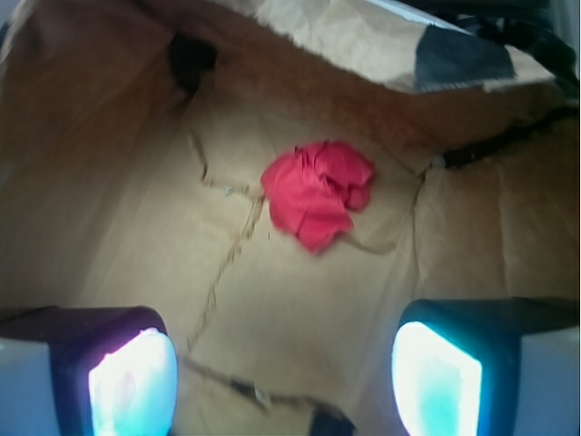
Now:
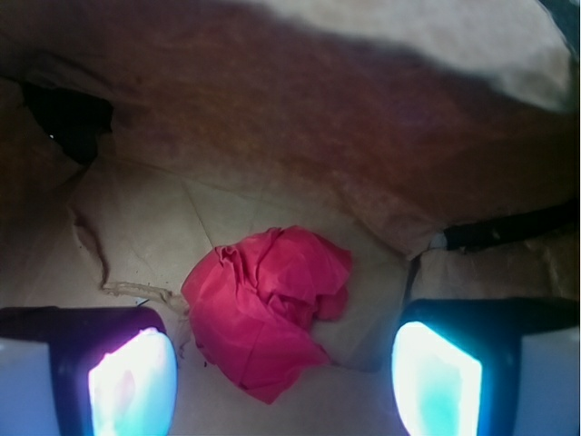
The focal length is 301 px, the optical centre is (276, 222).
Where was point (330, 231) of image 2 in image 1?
[363, 153]
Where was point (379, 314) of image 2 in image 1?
[391, 214]
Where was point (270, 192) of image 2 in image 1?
[322, 121]
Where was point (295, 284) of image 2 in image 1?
[336, 172]
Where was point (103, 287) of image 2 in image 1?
[203, 180]
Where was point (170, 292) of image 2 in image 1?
[248, 187]
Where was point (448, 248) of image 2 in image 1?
[445, 167]
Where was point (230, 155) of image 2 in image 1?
[295, 92]
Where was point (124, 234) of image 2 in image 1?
[217, 145]
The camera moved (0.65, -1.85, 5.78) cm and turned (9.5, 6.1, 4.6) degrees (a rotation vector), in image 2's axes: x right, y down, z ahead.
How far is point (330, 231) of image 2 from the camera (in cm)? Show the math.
In image 1: (363, 153)
Lens distortion: small
With the camera's turn undone = (363, 153) rotated by (-9.5, -6.1, -4.6) degrees = (324, 200)
Parallax in y = 200 - 231 = -31 px
Pixels from centre = 200 - 222 = -22 px
Depth = (focal length * move down - pixels from centre * move ahead) / parallax = (301 * (-1.85) - (-22) * 5.78) / (-31) = (-556.85 - (-127.16)) / (-31) = -429.69 / (-31) = 13.9 cm
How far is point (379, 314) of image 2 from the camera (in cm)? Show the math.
In image 1: (391, 214)
Lens distortion: small
With the camera's turn undone = (391, 214) rotated by (-9.5, -6.1, -4.6) degrees = (357, 256)
Parallax in y = 256 - 314 = -58 px
Pixels from centre = 256 - 222 = 34 px
Depth = (focal length * move down - pixels from centre * move ahead) / parallax = (301 * (-1.85) - 34 * 5.78) / (-58) = (-556.85 - 196.52) / (-58) = -753.37 / (-58) = 13.0 cm
